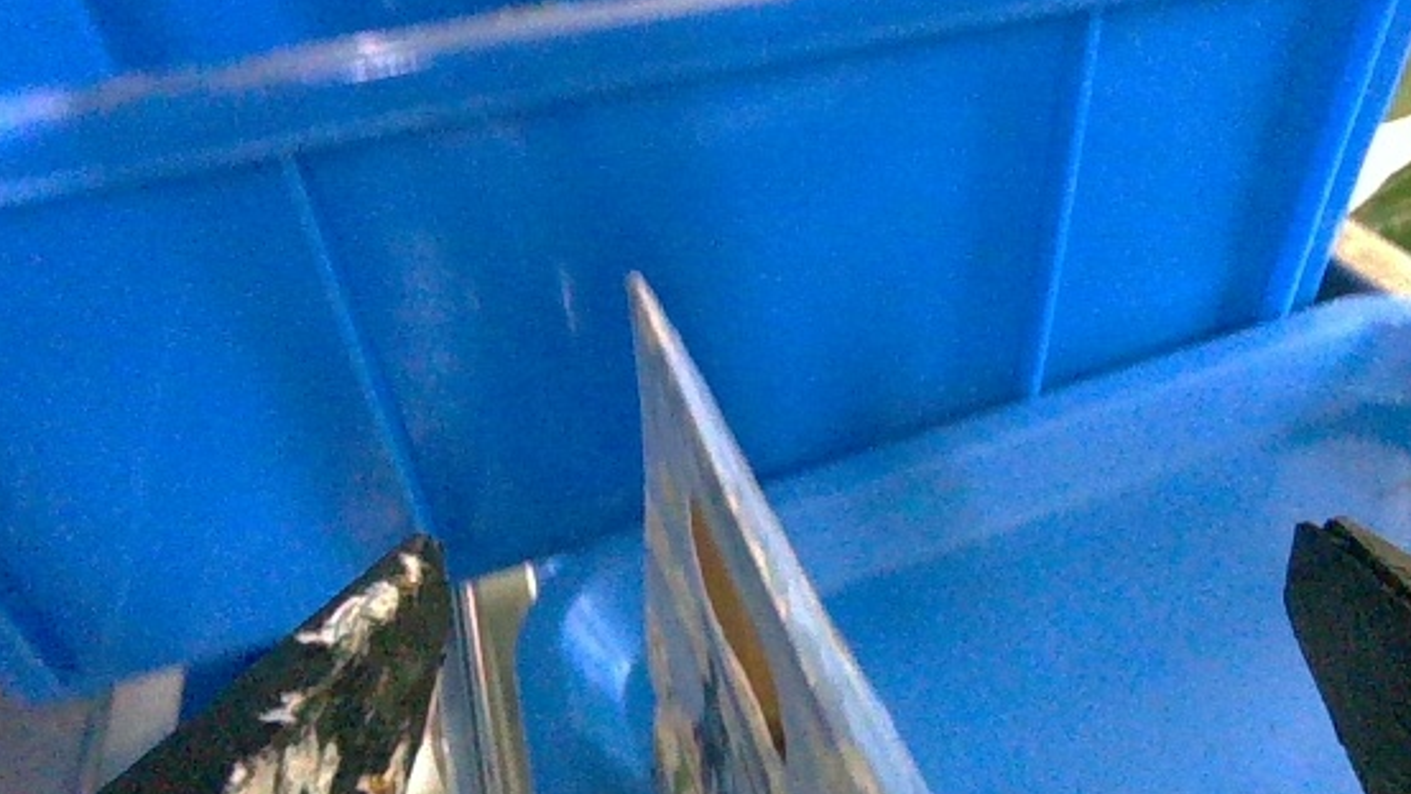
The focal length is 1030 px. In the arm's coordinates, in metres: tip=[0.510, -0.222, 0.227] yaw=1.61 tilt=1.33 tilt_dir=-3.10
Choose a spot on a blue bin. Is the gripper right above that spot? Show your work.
Blue bin: at (963, 80)
Going straight down, the gripper lands at: (878, 673)
Gap right in the picture ≈ 0.033 m
Gap up in the picture ≈ 0.168 m
Picture right, in the arm's axes = (cos(yaw), sin(yaw)) = (cos(1.61), sin(1.61)) = (-0.039, 0.999)
Picture up, in the arm's axes = (-sin(yaw), cos(yaw)) = (-0.999, -0.039)
Move = gap right × picture right + gap up × picture up = 0.033 × (-0.039, 0.999) + 0.168 × (-0.999, -0.039) = (-0.169, 0.026) m
Goal = tip + move = (0.510, -0.222) + (-0.169, 0.026) = (0.341, -0.196) m
Length of the move = √((-0.169)² + 0.026²) = 0.171 m
Lined up (within 0.02 m)? 0.171 ≥ 0.02, so no
